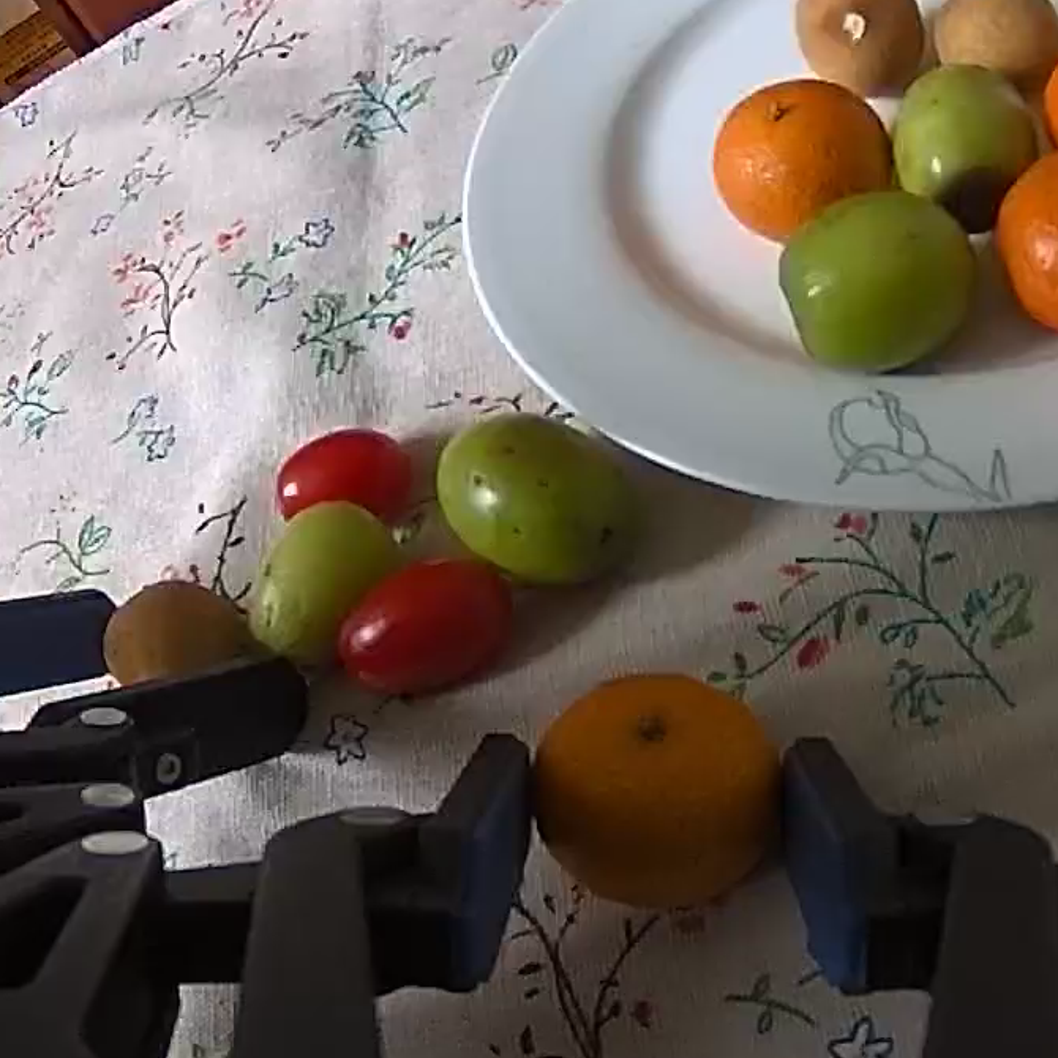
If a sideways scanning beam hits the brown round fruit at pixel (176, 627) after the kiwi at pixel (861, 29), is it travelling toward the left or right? Left.
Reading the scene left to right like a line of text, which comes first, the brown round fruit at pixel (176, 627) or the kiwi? The brown round fruit.
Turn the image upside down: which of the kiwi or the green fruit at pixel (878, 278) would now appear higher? The green fruit.
